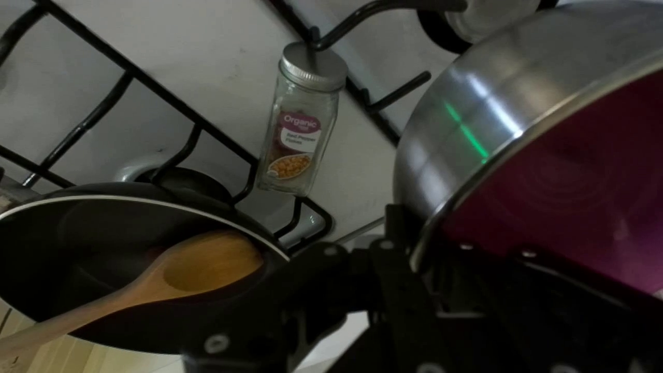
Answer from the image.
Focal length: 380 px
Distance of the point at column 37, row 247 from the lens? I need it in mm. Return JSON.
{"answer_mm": 327}
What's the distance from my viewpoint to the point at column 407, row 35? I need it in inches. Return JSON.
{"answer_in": 10.7}
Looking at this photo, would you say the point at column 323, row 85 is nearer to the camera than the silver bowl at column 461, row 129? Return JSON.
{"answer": false}
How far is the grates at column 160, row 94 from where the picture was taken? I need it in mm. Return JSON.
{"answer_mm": 273}
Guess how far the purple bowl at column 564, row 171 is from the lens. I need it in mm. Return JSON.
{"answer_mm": 198}
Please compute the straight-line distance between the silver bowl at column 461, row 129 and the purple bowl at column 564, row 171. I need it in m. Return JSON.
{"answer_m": 0.108}
